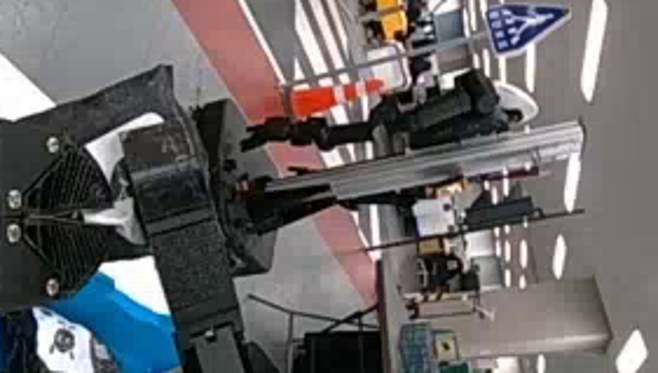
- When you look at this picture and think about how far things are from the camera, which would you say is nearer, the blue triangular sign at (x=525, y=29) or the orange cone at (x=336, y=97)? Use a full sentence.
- Between the blue triangular sign at (x=525, y=29) and the orange cone at (x=336, y=97), the one that comes first in depth is the blue triangular sign.
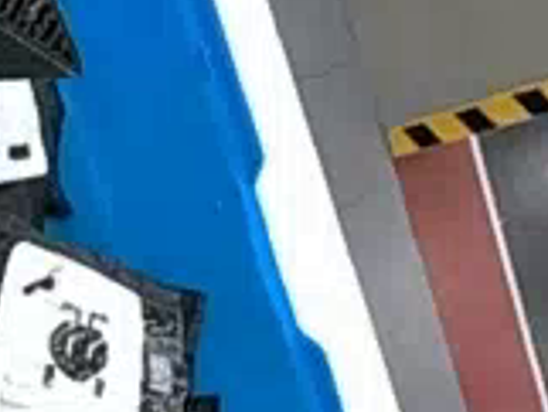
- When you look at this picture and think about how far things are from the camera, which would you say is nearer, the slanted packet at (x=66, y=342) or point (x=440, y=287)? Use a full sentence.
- Between the slanted packet at (x=66, y=342) and point (x=440, y=287), the one that comes first in depth is the slanted packet at (x=66, y=342).
